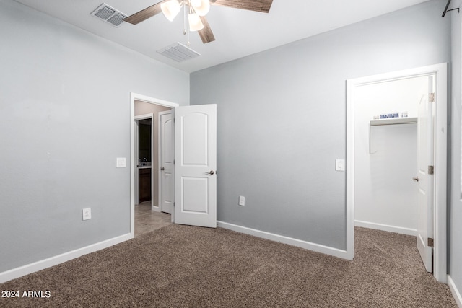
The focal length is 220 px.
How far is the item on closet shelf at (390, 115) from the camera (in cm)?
320.1
